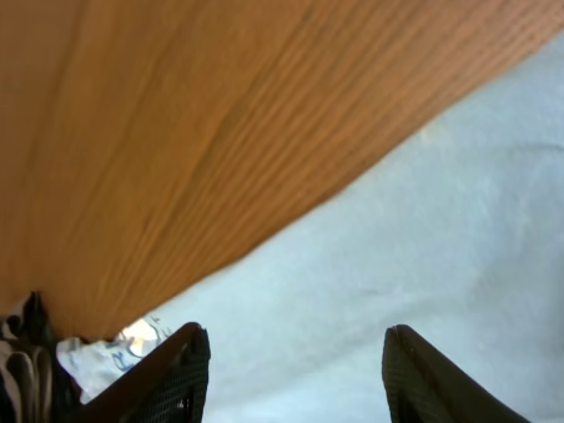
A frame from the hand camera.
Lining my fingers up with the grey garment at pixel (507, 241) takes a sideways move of 10.0 centimeters to the right.
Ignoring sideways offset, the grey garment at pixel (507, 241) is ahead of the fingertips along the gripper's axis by 9.4 centimeters.
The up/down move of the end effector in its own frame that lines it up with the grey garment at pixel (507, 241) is 2.8 centimeters down.
